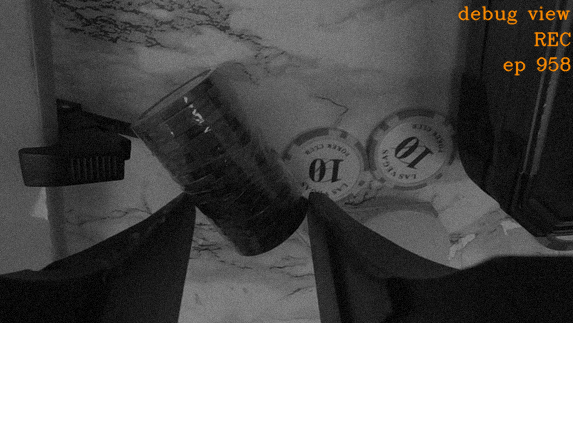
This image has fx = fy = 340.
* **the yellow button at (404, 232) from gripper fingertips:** 7.2 cm
